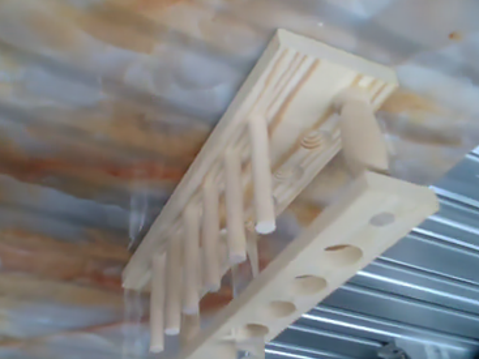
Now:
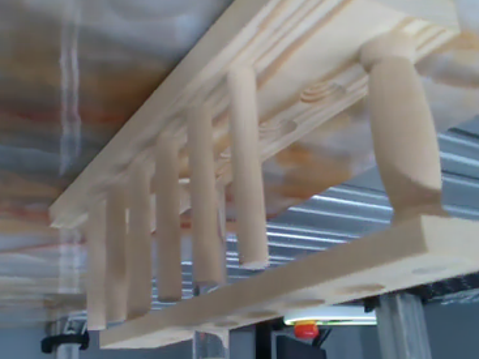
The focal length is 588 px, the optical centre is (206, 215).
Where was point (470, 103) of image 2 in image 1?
[437, 160]
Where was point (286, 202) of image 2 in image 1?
hidden
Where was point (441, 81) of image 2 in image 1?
[407, 138]
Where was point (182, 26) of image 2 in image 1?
[219, 94]
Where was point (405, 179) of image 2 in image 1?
[360, 161]
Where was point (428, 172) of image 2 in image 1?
[376, 157]
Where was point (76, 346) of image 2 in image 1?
out of view
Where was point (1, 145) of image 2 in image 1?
[93, 202]
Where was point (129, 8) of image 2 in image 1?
[185, 80]
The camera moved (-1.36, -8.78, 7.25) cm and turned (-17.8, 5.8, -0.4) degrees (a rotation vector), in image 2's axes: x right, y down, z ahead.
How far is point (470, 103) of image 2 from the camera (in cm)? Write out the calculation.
Same point in image 1: (437, 160)
Lens distortion: small
Without the rotation = (437, 160) rotated by (17.8, -5.8, 0.4) degrees = (387, -29)
Shift in y = -29 - 103 = -132 px
Pixels from centre = -29 - 215 = -244 px
Depth = (focal length * move down - pixels from centre * move ahead) / shift = (588 * (-8.78) - (-244) * 7.25) / (-132) = (-5162.64 - (-1769)) / (-132) = -3393.64 / (-132) = 25.7 cm
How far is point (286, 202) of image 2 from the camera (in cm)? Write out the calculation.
Same point in image 1: hidden, so can't triangulate
Depth ≈ 36.9 cm
